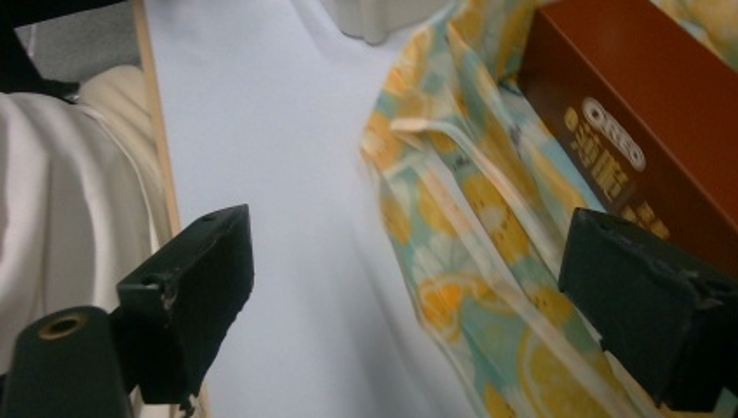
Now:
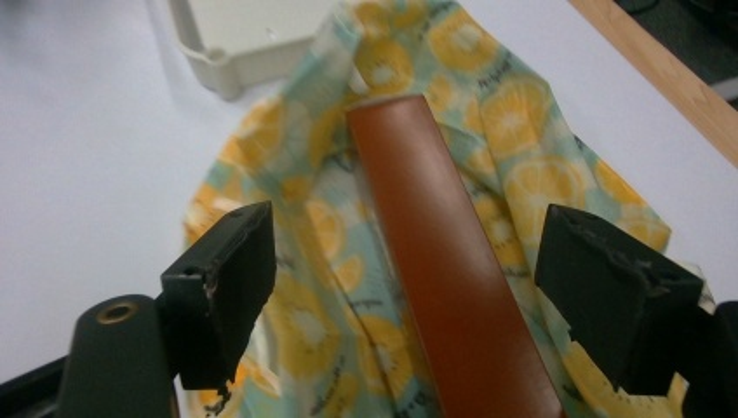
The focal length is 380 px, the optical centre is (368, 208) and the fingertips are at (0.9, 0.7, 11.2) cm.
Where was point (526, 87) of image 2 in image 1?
out of view
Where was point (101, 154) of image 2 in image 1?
[260, 102]
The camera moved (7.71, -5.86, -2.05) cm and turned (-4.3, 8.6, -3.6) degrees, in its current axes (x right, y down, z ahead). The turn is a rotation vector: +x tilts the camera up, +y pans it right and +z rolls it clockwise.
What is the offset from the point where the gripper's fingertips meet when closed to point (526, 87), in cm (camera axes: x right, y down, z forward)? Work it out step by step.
Same point in image 1: out of view, so can't triangulate
Depth by eye: about 21.8 cm
Right of the camera = (x - centre x) * depth / focal length = (526 - 368) * 21.8 / 380 = 9.1 cm
Down from the camera = (y - centre y) * depth / focal length = (87 - 208) * 21.8 / 380 = -6.9 cm
Offset = (right, down, depth) - fingertips = (9.1, -6.9, 21.8) - (0.9, 0.7, 11.2) = (8.2, -7.6, 10.6) cm
Between the fingers? no
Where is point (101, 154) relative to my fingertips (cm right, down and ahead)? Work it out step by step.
Same point in image 1: (260, 102)
Lens distortion: small
With the camera's turn undone = (260, 102) rotated by (4.3, -8.6, 3.6) degrees = (200, 54)
Shift in y = 54 - 154 = -100 px
Pixels from centre = 54 - 208 = -154 px
Depth = (focal length * move down - pixels from centre * move ahead) / shift = (380 * (-5.86) - (-154) * (-2.05)) / (-100) = (-2226.8 - 315.7) / (-100) = -2542.5 / (-100) = 25.4 cm
Right of the camera: about -18.0 cm
Down from the camera: about -3.7 cm
Offset = (right, down, depth) - fingertips = (-18.0, -3.7, 25.4) - (0.9, 0.7, 11.2) = (-18.9, -4.4, 14.2) cm
Between the fingers? no
